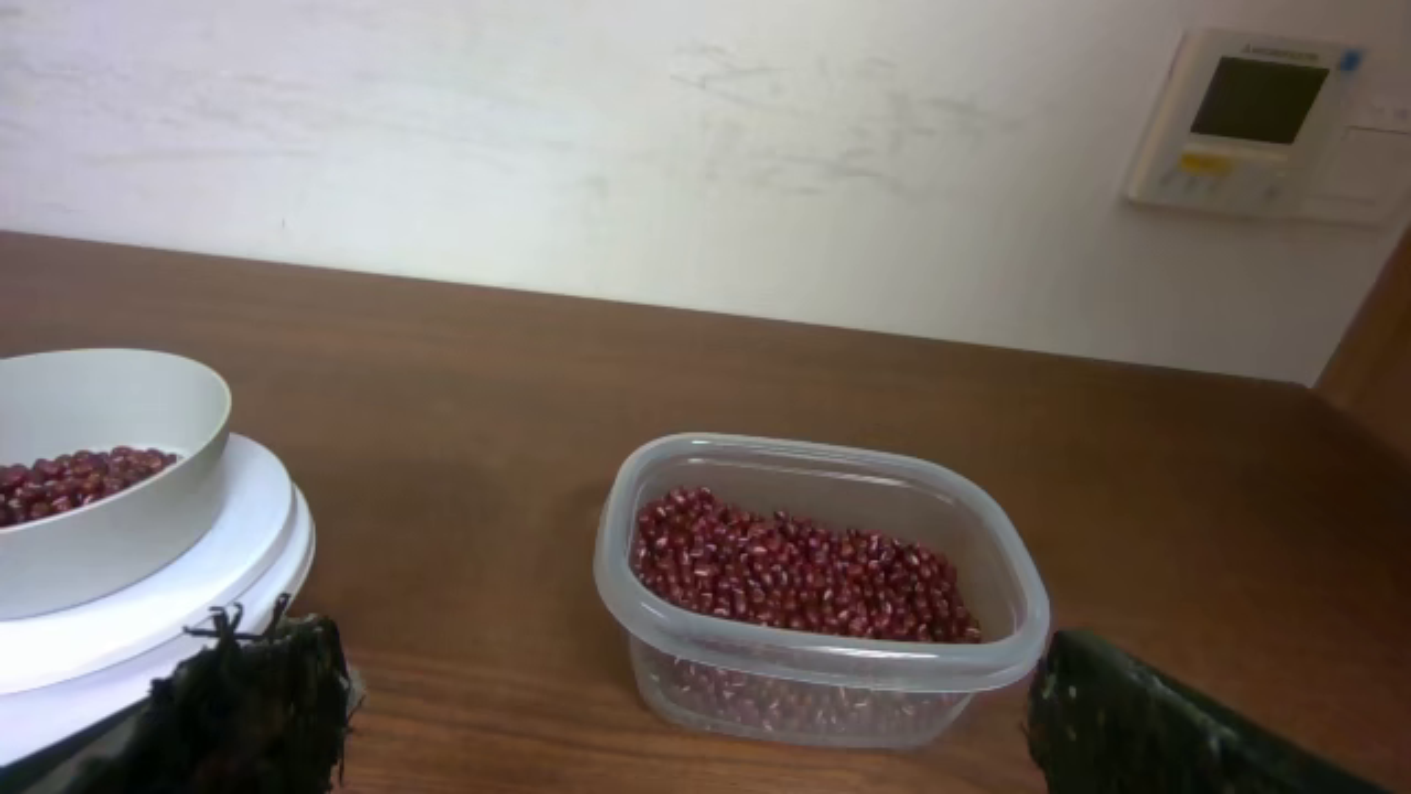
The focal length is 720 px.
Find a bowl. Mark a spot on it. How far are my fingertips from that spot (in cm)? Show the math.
Where the fingertips would meet: pixel (697, 659), depth ≈ 9.5 cm
Bowl: pixel (741, 680), depth ≈ 24.2 cm
Ahead = object depth - fingertip depth = 24.2 - 9.5 = 14.7 cm
Right of the fingertips ≈ 1.5 cm
Down from the fingertips ≈ 6.1 cm
Straight-line distance = √(ahead² + right² + down²) = √(14.7² + 1.5² + 6.1²) = 16.0 cm
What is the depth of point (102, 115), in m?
0.558
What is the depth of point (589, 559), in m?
0.349
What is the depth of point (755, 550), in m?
0.298
